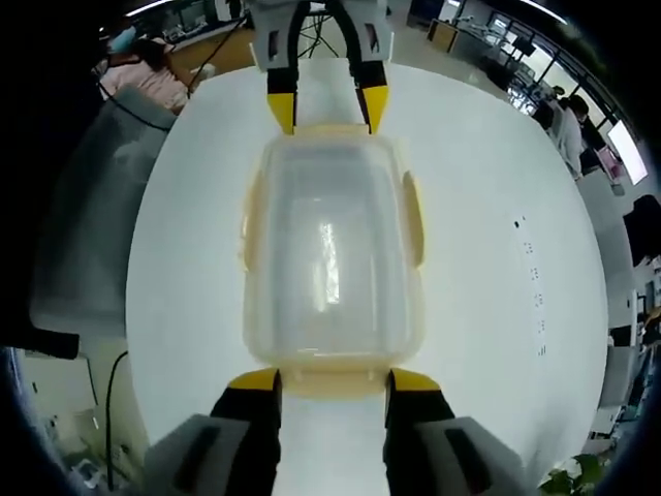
sensor-to-point at (304, 125) distance	11 inches
the point at (279, 379) depth estimate	4 inches
3D dist the point at (302, 115) to the point at (171, 369)	15 inches
more distant of the point at (344, 419) / the point at (302, 115)	the point at (302, 115)
the point at (171, 369) distance to camera	7 inches
camera depth of the point at (265, 292)	7 inches
distance from camera to the point at (211, 311)	8 inches
Euclidean distance the point at (279, 379) to the point at (265, 292)	4 inches
